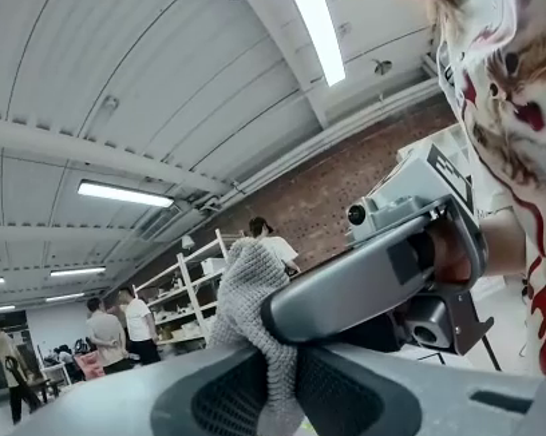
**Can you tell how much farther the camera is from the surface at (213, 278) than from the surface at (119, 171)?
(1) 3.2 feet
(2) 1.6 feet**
1

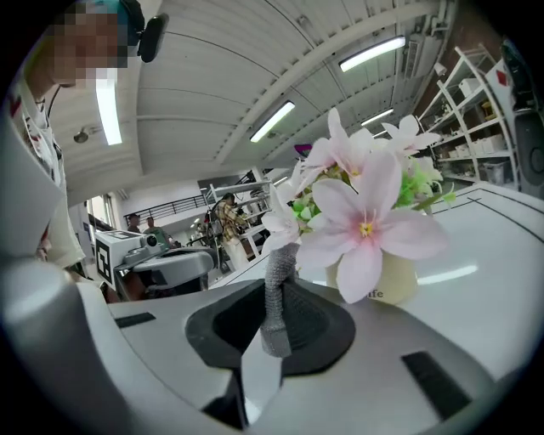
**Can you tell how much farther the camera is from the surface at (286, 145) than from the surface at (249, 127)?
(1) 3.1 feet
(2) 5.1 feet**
2

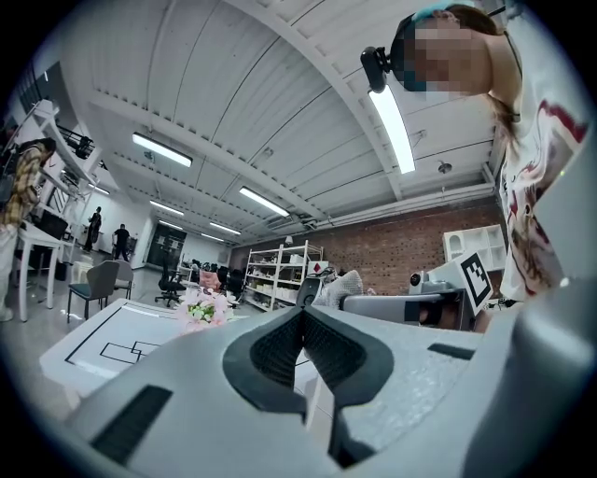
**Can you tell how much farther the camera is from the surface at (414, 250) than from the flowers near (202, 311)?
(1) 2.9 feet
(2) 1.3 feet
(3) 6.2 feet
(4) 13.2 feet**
3

